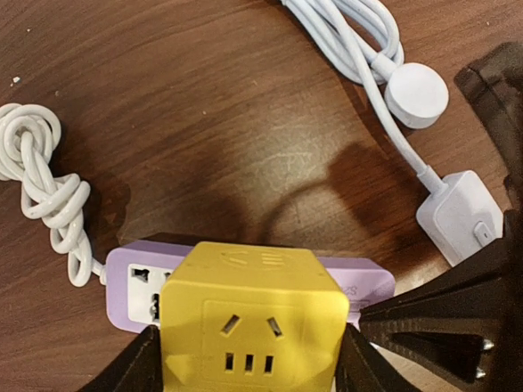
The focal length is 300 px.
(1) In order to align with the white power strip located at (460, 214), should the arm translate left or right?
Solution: right
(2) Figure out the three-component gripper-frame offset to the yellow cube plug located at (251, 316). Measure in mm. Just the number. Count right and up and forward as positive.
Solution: 1, 16, -2
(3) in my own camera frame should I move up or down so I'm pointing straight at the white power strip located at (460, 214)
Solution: up
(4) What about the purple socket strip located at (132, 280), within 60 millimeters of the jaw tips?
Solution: No.
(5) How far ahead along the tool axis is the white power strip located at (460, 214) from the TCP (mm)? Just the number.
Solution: 63
